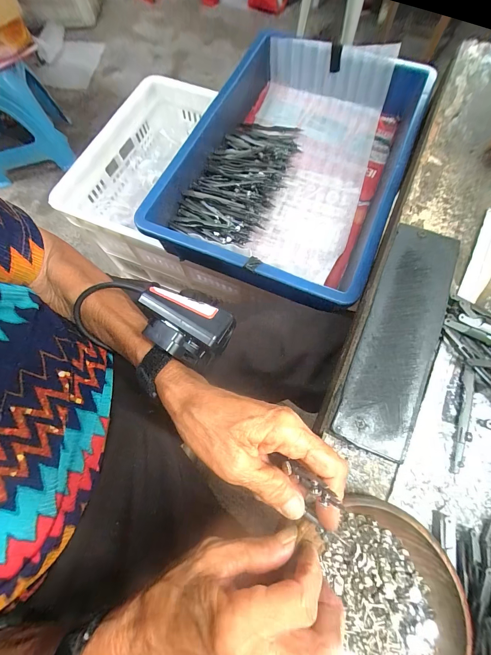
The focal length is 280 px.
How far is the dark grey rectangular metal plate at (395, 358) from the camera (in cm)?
24.7
